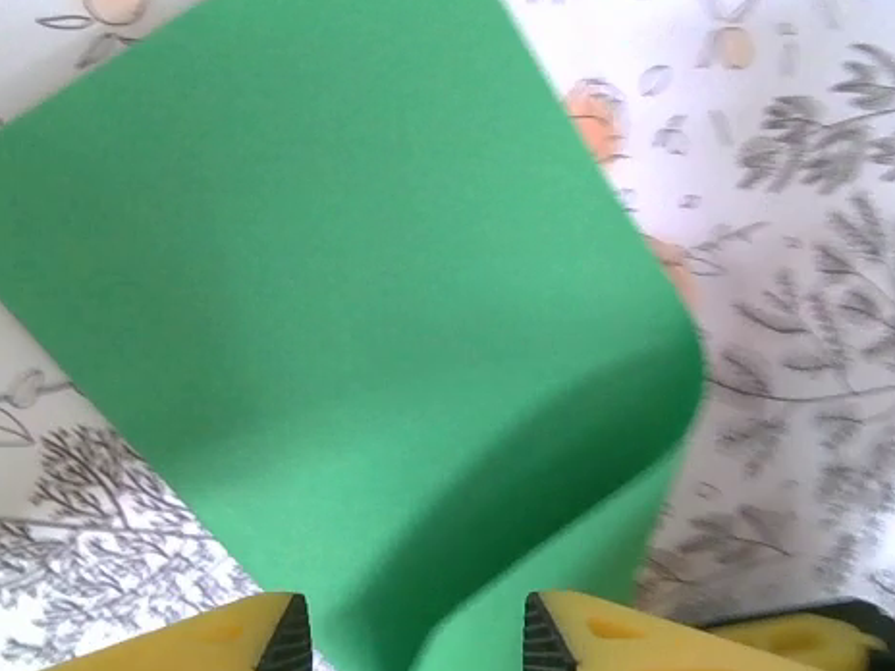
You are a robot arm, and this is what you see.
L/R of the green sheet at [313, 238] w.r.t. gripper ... left
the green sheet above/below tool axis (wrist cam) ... up by 3.3 cm
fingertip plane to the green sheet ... 5.3 cm
